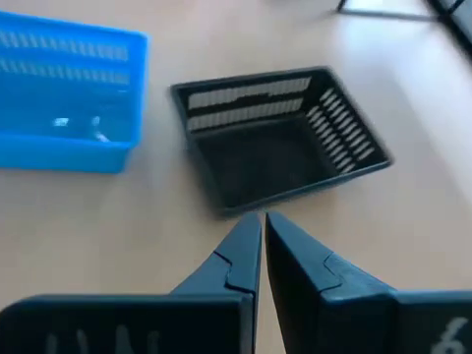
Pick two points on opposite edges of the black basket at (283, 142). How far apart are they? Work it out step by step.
Real size ≈ 14.8 cm
Opposite edges: (191, 153), (354, 105)
Size in pixels = sqrt((354 - 191)^2 + (153 - 105)^2) = 170 px
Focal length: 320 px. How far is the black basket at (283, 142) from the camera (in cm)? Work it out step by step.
Depth = focal length * real size / size in pixels = 320 * 14.8 / 170 = 27.9 cm
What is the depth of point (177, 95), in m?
0.245
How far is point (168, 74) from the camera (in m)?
0.322
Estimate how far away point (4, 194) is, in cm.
23.0
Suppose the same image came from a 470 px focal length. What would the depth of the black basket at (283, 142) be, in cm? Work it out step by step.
Depth = focal length * real size / size in pixels = 470 * 14.8 / 170 = 40.9 cm
